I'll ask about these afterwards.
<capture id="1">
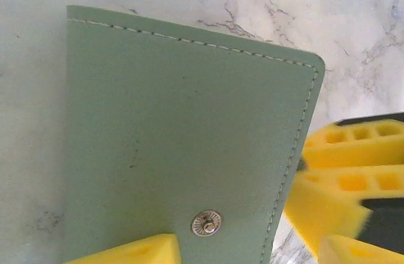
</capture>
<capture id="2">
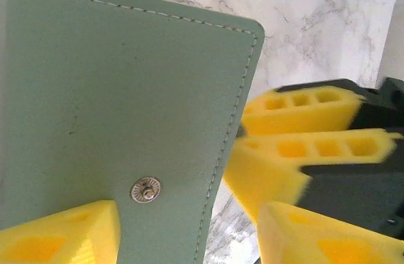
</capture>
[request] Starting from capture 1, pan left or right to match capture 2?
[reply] right
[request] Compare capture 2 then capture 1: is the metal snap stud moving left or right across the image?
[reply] right
